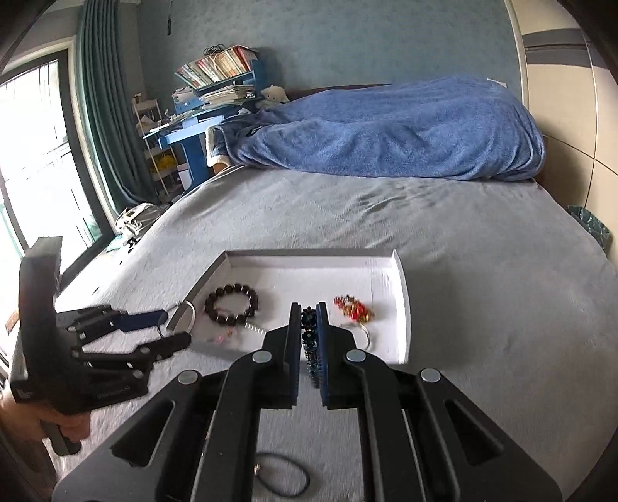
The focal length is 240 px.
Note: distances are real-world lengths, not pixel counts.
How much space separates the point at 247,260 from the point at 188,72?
68.50 inches

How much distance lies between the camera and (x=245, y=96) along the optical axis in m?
1.110

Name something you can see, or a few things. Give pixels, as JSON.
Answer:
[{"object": "black hair tie", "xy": [284, 479]}, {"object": "blue beaded bracelet", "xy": [309, 340]}]

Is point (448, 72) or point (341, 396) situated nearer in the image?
point (341, 396)

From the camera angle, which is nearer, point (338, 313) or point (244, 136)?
point (338, 313)

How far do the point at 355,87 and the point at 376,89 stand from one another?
466 mm

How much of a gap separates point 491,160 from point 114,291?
42.96 inches

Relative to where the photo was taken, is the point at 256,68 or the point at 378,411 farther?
the point at 256,68

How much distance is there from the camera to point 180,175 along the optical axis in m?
1.786

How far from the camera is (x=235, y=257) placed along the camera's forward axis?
409 millimetres

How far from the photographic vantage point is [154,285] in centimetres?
40.5

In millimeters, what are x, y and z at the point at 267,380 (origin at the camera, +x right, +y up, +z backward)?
(-12, -41, -68)

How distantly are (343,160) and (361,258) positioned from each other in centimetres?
56.4

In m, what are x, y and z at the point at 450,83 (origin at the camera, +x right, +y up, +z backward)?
(0.642, 0.756, -0.706)

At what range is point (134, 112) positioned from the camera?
1.384 meters

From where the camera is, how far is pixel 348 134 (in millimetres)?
778

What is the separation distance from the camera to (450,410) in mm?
48

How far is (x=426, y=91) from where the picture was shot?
755 millimetres
